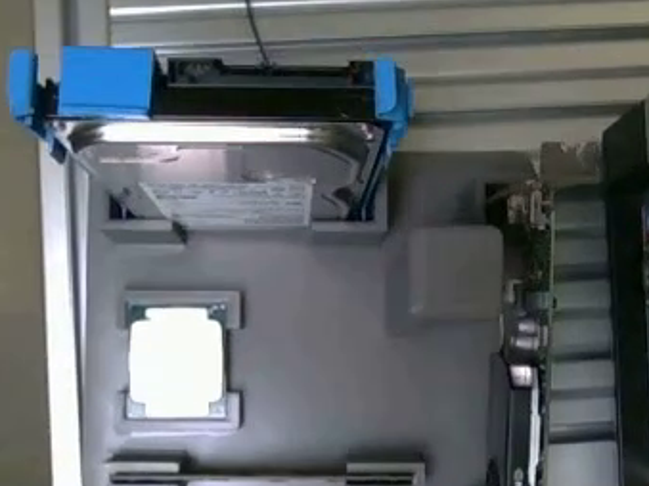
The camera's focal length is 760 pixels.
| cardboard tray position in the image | Not in the image |
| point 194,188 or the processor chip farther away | The processor chip |
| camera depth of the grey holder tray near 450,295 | 22.7cm |
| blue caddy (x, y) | 209,119 |
